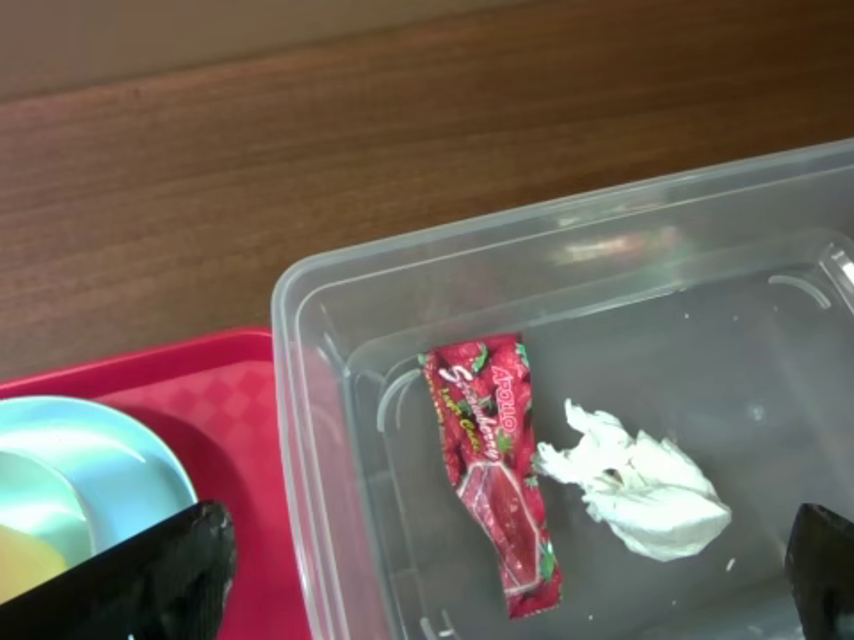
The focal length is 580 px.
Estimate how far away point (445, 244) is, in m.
0.236
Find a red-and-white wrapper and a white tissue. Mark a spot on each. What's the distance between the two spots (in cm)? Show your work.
Red-and-white wrapper: at (500, 470), depth ≈ 28.0 cm
White tissue: at (641, 489), depth ≈ 26.3 cm
Gap in the image plane ≈ 6.4 cm
Depth gap = 28.0 - 26.3 = 1.7 cm
Total distance = √(gap in the image plane² + depth gap²) = √(6.4² + 1.7²) = 6.6 cm
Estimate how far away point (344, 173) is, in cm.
37.3
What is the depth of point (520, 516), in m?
0.267
